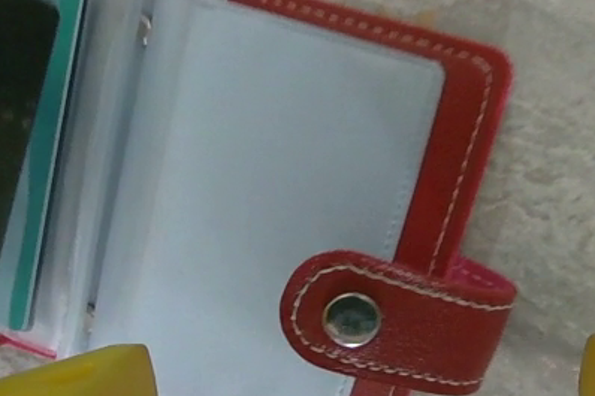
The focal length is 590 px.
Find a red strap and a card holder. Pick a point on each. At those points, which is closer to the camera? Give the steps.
Red strap: pixel (437, 339), depth: about 10.0 cm
Card holder: pixel (277, 150), depth: about 12.4 cm
Comparison: 10.0 < 12.4
Closer to the camera: red strap
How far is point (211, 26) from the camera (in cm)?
12.5
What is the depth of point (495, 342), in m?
0.10
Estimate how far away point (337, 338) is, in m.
0.10
